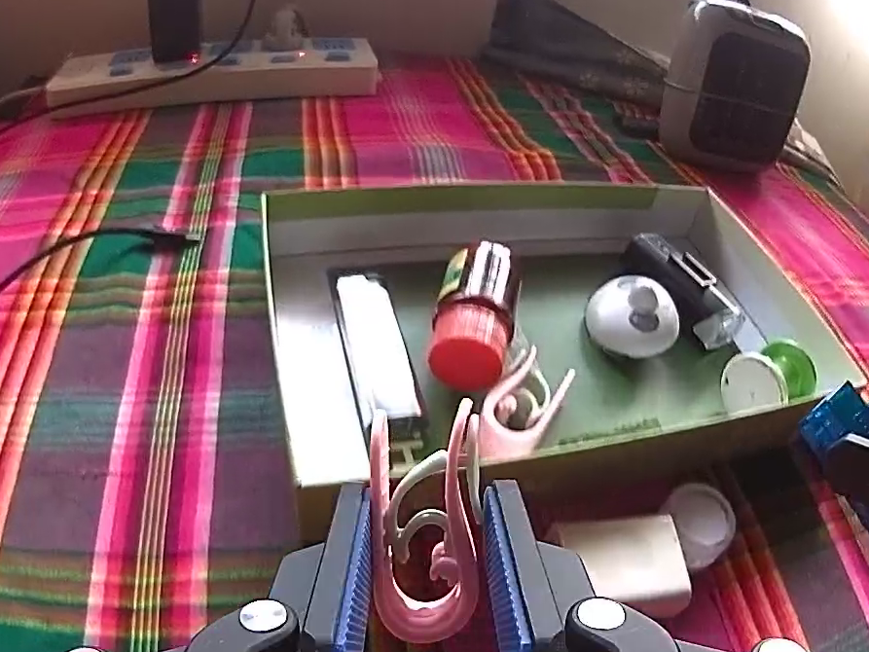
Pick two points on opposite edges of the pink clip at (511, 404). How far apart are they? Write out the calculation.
Physical size ≈ 2.3 cm
Endpoints: (488, 391), (548, 425)
Apparent size = √((548 − 488)² + (425 − 391)²) = 69 px
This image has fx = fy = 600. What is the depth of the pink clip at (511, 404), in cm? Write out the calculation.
Distance from the camera = focal length × physical size / apparent size = 600 × 2.3 / 69 = 20.0 cm
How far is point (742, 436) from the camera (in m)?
0.199
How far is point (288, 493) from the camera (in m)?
0.187
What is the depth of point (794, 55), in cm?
34.8
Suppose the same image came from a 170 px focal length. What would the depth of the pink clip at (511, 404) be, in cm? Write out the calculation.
Distance from the camera = focal length × physical size / apparent size = 170 × 2.3 / 69 = 5.7 cm
